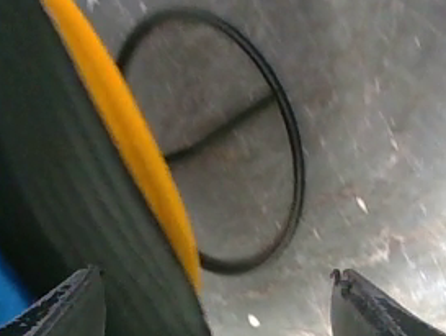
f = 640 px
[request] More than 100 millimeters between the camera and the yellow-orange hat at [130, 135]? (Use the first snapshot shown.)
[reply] yep
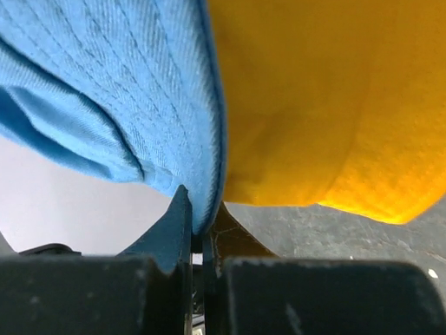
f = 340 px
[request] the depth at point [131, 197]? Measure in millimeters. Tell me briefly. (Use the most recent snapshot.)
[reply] Estimated at 897 millimeters.
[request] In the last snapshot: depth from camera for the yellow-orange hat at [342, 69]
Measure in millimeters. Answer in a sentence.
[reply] It's 138 millimeters away.
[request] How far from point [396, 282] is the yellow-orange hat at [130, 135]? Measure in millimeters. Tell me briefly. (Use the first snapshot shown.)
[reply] About 138 millimeters, straight-line.
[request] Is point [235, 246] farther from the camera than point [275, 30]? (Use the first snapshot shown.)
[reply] yep
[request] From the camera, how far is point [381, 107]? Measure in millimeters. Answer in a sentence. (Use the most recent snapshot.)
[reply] It's roughly 144 millimeters from the lens.
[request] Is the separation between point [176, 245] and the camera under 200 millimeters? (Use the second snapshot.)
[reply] yep
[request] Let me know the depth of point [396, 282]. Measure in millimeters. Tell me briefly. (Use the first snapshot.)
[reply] Depth: 275 millimeters.
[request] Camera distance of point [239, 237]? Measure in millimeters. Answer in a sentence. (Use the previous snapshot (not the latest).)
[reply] That's 340 millimeters.
